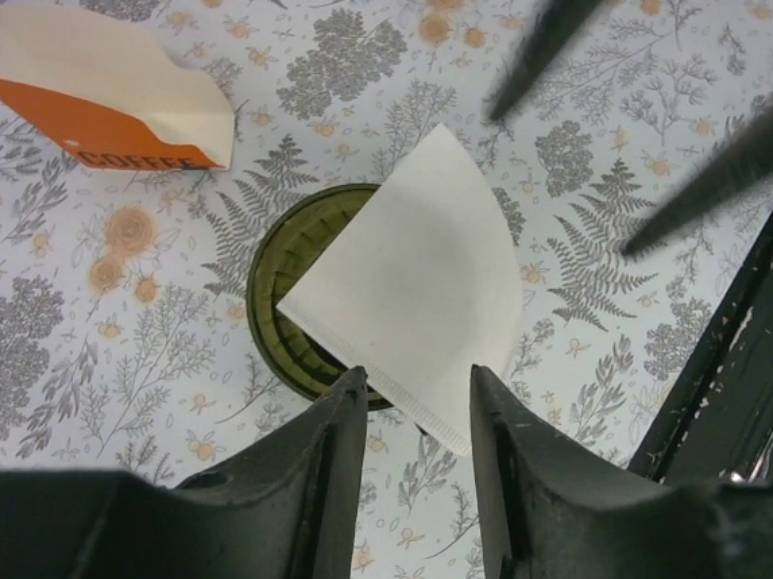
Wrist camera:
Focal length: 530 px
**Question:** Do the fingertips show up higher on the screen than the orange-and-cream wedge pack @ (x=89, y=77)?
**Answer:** no

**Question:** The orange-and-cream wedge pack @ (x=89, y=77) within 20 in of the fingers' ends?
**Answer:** yes

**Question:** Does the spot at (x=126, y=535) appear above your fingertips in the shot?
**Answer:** no

